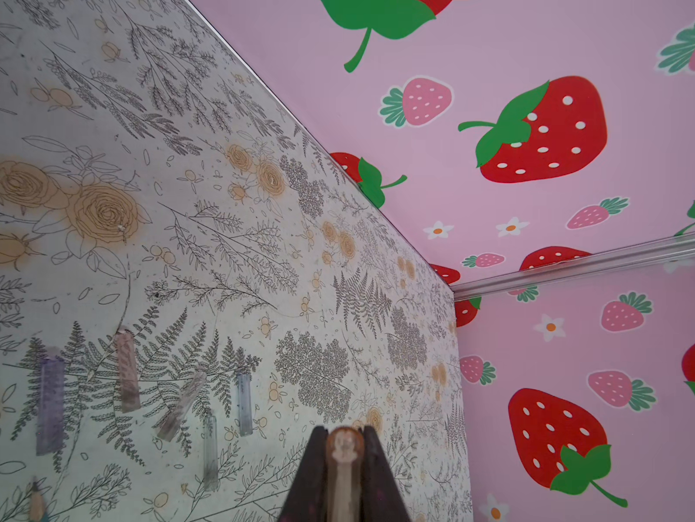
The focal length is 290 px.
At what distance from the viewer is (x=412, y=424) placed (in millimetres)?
455

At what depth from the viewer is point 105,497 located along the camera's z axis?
166 millimetres

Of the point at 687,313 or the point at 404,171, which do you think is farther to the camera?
the point at 687,313

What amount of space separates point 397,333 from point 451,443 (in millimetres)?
256

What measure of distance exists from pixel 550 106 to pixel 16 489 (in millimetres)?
591

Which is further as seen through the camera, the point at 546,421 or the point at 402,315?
the point at 546,421

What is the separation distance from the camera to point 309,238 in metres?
0.367

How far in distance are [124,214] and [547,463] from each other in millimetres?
780

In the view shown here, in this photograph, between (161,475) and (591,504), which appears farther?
(591,504)

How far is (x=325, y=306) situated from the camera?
360mm

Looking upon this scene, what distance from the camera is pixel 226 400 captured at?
236mm

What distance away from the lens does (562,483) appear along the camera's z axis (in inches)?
21.45

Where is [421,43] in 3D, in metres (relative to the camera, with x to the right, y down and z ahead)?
(0.087, -0.236, 0.348)

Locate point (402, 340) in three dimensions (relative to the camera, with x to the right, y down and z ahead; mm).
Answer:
(93, 128, 495)

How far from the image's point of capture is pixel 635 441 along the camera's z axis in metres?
0.513

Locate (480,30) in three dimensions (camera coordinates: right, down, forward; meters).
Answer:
(0.149, -0.241, 0.335)

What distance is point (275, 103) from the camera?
14.76 inches

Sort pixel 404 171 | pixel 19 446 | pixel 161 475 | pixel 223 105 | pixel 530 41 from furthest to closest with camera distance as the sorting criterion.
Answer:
1. pixel 404 171
2. pixel 530 41
3. pixel 223 105
4. pixel 161 475
5. pixel 19 446

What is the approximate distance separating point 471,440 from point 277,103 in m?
0.743

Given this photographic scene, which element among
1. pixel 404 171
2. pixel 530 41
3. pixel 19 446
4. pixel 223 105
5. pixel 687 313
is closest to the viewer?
pixel 19 446

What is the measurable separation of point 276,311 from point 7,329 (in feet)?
0.599

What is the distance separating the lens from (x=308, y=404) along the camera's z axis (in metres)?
0.301

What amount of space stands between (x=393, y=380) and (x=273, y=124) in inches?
14.80
